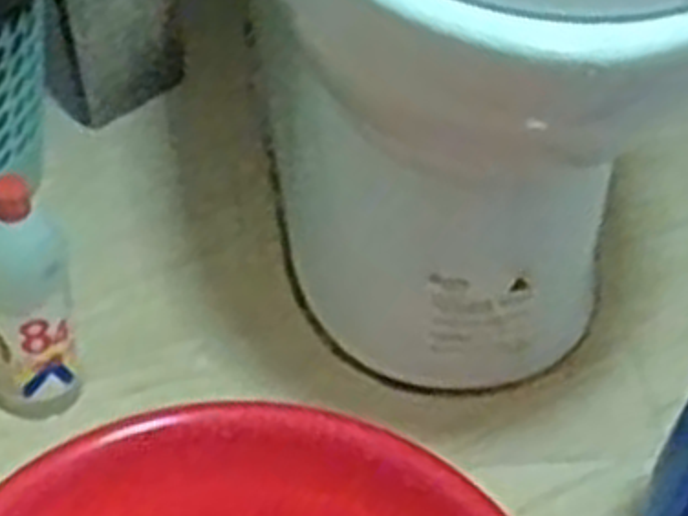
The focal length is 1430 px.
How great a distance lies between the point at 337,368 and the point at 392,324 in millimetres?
63

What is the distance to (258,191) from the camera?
1.209 metres

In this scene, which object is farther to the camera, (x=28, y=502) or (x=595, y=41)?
(x=28, y=502)

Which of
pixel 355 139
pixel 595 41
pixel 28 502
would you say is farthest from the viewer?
pixel 355 139

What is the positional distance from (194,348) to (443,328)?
19.4 centimetres

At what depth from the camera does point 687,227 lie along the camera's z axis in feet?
3.843

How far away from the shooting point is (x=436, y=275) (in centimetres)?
99.6

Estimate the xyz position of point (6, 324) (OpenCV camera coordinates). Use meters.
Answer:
(-0.227, 0.045, 0.961)

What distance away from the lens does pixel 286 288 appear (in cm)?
112.1

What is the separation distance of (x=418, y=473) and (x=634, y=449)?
0.257m

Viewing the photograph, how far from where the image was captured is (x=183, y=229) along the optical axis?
117.3 centimetres

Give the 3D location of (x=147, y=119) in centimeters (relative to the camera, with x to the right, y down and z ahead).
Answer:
(-17.2, -12.1, 124.7)

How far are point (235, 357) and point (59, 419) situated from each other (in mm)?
139

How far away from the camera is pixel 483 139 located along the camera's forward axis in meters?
0.863

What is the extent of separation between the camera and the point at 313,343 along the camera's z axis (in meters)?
1.085

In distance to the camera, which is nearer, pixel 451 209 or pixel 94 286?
pixel 451 209

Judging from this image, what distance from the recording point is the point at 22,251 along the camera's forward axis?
941mm

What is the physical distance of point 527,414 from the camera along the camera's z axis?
1.046 m

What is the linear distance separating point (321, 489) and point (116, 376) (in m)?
0.256

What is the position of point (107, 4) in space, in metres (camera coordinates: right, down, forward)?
(-0.198, -0.212, 1.190)

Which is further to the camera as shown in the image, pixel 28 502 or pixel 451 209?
pixel 451 209

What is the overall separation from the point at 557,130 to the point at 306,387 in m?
0.331

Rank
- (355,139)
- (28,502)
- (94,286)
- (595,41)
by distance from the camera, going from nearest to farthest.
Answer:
(595,41)
(28,502)
(355,139)
(94,286)
